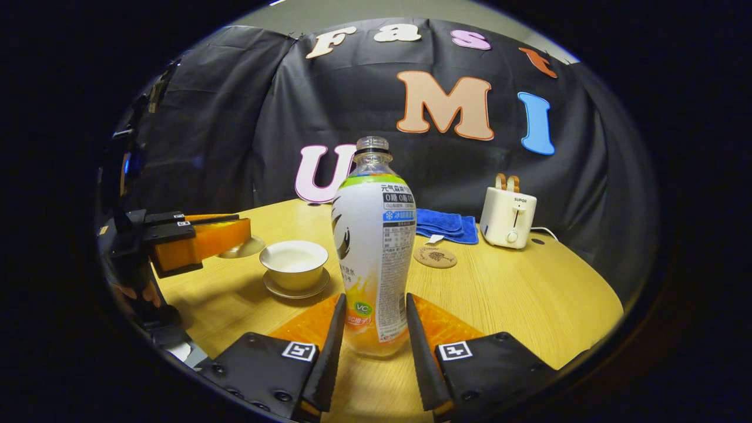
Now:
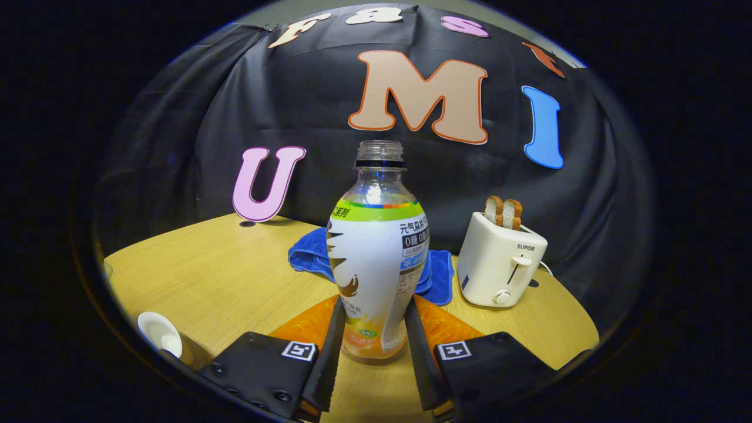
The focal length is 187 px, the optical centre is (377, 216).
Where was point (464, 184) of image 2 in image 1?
[480, 169]
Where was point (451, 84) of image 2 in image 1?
[465, 97]
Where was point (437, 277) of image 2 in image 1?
[467, 230]
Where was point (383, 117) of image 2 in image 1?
[421, 123]
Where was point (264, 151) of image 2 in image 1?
[322, 148]
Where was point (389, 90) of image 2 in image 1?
[423, 103]
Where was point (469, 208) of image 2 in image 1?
[485, 185]
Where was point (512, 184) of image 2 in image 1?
[515, 168]
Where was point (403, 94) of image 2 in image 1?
[433, 106]
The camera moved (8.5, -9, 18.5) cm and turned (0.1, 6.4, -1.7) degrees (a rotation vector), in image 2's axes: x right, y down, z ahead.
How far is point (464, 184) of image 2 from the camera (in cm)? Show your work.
Match in image 1: (480, 169)
Lens distortion: too large to triangulate
Depth by eye ≈ 44.4 cm
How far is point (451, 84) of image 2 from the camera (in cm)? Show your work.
Match in image 1: (465, 97)
Lens distortion: too large to triangulate
Depth by eye ≈ 35.5 cm
